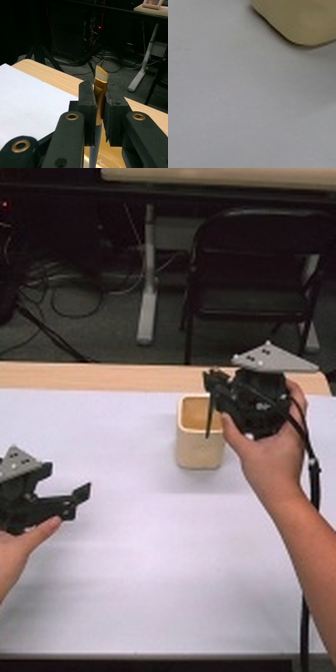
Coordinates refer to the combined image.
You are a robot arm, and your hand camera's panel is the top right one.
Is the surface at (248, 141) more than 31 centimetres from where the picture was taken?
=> no
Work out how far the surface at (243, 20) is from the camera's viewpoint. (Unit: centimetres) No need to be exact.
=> about 32 centimetres
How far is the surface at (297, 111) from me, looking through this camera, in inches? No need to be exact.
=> about 10 inches
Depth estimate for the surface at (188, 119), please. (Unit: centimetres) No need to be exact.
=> about 22 centimetres
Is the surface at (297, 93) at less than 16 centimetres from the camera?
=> no
